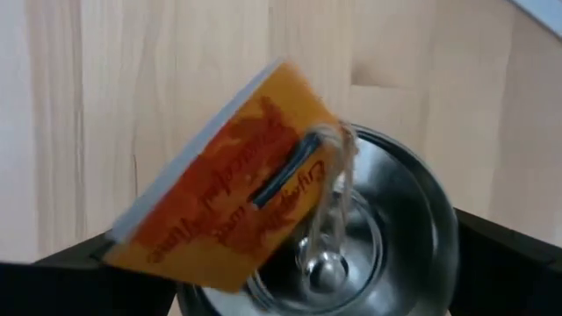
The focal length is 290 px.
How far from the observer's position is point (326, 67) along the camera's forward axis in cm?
15.5

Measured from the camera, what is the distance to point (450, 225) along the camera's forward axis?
7.6 centimetres

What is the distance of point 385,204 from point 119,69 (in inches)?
5.59

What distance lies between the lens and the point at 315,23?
0.15 meters

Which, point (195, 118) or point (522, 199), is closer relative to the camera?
point (195, 118)

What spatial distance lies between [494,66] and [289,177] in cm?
17.0

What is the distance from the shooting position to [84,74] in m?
0.14

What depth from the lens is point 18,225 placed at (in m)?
0.15

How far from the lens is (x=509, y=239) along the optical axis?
2.72 inches

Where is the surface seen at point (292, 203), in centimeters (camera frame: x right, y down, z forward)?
(0.3, 1.0, 6.3)

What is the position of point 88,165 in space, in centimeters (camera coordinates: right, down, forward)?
(-10.1, 0.4, 14.9)

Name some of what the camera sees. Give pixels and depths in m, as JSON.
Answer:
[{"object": "orange paper tag", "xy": [234, 197], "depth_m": 0.057}, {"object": "shiny metal tin", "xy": [369, 237], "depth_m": 0.076}]

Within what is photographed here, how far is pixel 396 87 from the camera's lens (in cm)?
15.9

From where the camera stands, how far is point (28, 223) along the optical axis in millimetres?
150

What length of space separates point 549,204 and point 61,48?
11.51 inches

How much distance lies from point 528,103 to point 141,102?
8.68 inches

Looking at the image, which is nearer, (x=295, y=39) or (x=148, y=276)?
(x=148, y=276)
